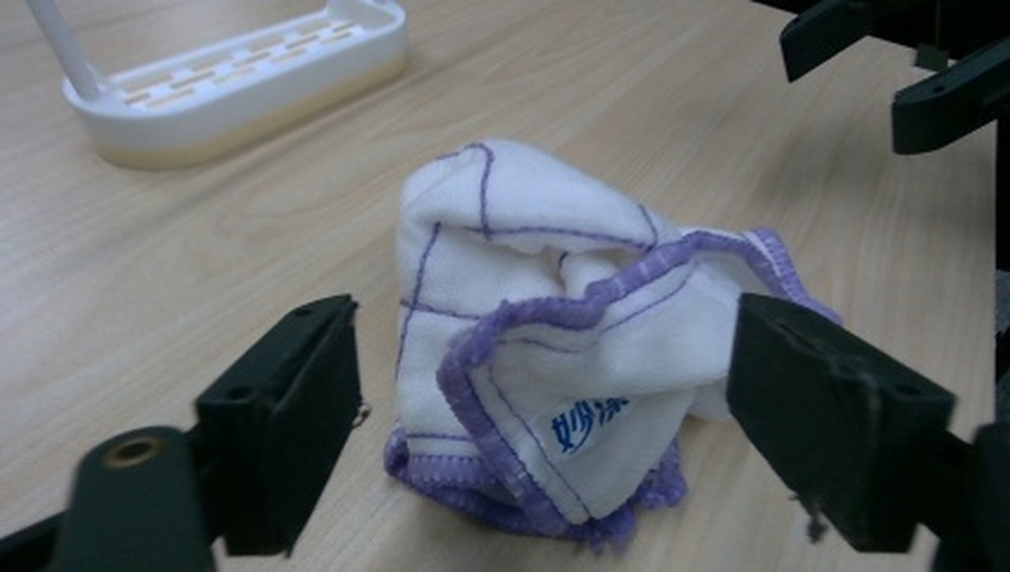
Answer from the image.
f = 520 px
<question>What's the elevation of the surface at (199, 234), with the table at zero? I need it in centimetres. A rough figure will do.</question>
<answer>0</answer>
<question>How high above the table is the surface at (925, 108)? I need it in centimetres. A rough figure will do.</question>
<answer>7</answer>
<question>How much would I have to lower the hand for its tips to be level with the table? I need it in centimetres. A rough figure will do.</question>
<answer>5</answer>
